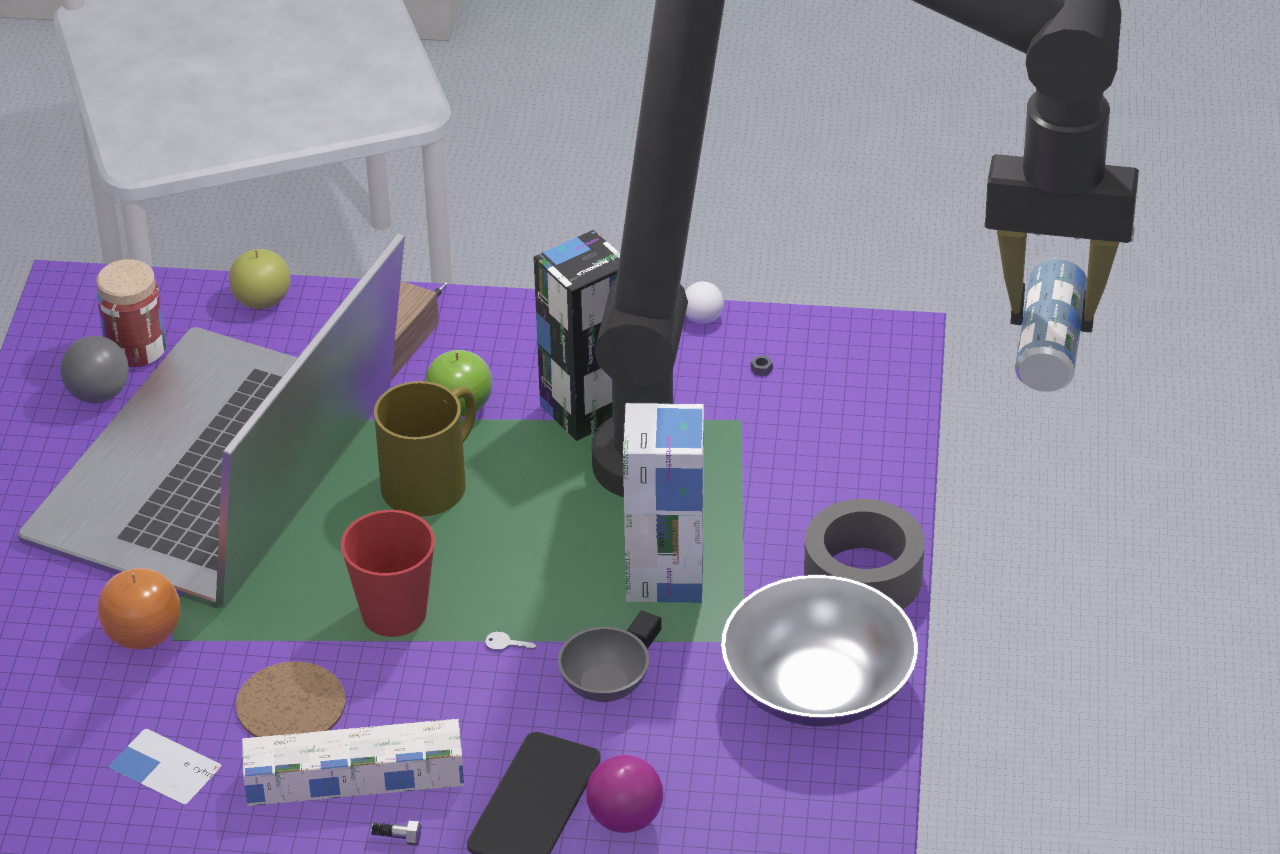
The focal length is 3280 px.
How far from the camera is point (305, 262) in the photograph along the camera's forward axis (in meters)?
4.580

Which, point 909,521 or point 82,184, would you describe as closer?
point 909,521

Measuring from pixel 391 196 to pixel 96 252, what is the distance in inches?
16.73

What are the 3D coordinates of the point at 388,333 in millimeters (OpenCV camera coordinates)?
(-244, -91, 3176)

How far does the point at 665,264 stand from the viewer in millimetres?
2963

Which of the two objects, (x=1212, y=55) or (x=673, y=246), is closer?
(x=673, y=246)

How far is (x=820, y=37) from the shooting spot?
4961mm

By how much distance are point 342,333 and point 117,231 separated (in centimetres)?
153.4

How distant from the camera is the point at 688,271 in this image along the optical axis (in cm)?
455.6

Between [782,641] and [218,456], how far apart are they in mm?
593

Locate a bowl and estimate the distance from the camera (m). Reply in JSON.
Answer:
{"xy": [603, 663], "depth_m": 2.974}

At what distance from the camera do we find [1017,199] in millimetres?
2861

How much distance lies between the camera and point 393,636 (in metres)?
3.007

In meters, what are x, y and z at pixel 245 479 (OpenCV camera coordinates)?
(-0.354, 0.047, 2.946)

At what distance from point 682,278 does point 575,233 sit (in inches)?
7.11

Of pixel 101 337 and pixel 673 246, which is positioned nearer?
pixel 673 246

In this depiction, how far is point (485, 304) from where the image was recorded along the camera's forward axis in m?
3.355

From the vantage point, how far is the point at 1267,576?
13.460ft

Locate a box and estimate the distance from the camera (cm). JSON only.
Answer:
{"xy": [573, 331], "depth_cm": 310.5}
